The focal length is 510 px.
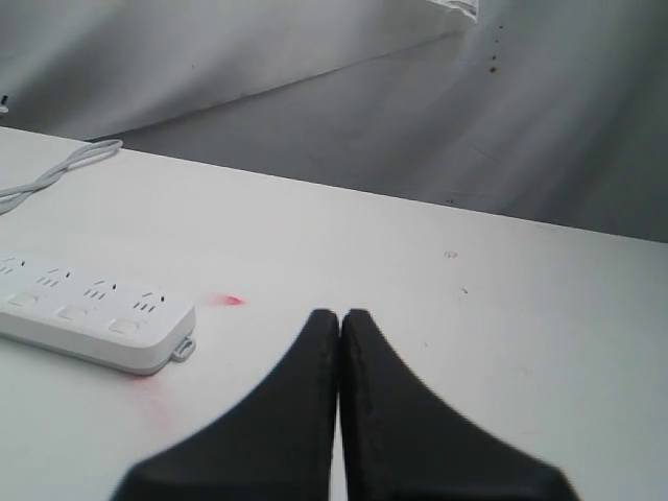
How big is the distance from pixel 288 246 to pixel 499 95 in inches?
20.81

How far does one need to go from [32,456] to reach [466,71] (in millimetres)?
803

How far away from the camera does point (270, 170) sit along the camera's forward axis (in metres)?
1.01

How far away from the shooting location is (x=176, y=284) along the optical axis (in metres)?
0.47

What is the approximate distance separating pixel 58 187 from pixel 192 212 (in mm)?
166

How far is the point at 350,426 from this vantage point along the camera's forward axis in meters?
0.09

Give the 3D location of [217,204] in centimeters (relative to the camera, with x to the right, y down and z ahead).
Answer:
(-14.0, -3.1, 62.5)

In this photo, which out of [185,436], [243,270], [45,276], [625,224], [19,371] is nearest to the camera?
[185,436]

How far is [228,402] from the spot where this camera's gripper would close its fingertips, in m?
0.26

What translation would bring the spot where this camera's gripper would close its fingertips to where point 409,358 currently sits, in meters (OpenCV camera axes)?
(0.061, 0.071, 0.299)

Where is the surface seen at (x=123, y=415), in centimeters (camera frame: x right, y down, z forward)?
(-13.6, 12.1, 33.8)

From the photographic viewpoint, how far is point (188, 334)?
1.301 ft

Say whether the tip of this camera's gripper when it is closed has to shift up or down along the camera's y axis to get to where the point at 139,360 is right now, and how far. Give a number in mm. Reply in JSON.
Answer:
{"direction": "down", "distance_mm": 57}

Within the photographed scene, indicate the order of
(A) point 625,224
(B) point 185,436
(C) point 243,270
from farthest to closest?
1. (A) point 625,224
2. (C) point 243,270
3. (B) point 185,436

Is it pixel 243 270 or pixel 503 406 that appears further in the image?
pixel 243 270

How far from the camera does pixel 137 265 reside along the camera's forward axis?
0.49 metres

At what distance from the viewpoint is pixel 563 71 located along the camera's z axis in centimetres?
84.7

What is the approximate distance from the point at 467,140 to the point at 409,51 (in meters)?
0.19

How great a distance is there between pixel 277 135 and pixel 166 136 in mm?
217

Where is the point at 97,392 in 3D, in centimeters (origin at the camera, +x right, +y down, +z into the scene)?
(-15.9, 11.1, 35.1)

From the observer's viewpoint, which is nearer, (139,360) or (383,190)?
(139,360)

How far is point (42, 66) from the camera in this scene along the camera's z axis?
0.94 m

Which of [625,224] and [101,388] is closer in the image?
[101,388]

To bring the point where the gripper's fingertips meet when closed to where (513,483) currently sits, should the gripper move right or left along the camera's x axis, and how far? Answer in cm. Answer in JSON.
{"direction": "right", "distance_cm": 1.7}

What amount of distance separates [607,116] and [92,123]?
0.93 meters

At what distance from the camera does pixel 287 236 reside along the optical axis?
0.57m

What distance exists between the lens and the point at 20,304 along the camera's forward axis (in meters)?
0.38
